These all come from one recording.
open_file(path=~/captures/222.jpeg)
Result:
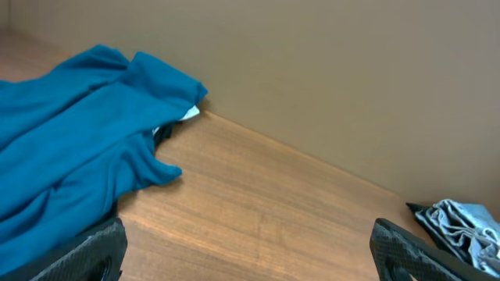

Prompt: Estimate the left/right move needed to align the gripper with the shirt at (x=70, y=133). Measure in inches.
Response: left by 9.1

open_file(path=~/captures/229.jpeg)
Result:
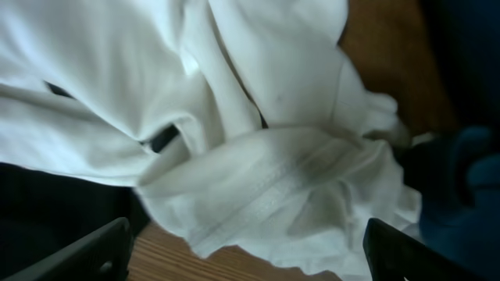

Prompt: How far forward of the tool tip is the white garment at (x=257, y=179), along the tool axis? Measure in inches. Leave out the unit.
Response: 1.5

